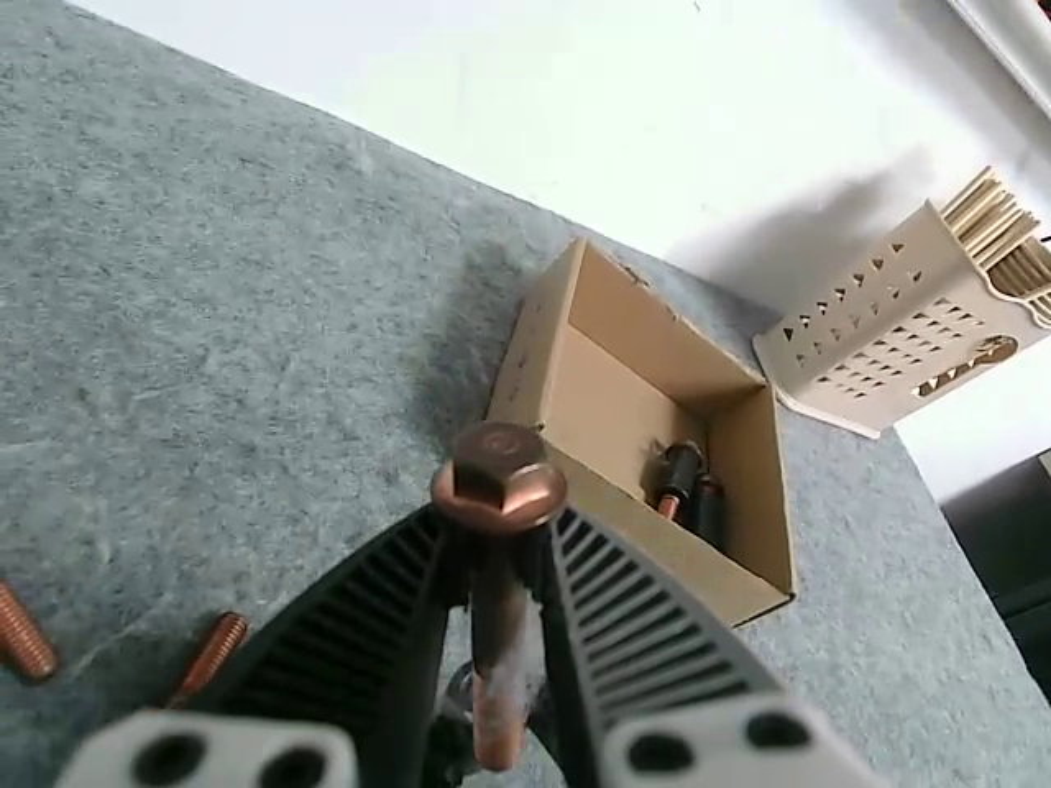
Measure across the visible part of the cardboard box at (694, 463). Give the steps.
True size ≈ 17.5 cm
Edges: (519, 318), (791, 543)
Apparent size = sqrt((791 - 519)^2 + (543 - 318)^2) = 353 px
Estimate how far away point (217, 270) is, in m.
0.305
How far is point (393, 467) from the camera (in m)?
0.301
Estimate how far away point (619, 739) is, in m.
0.075
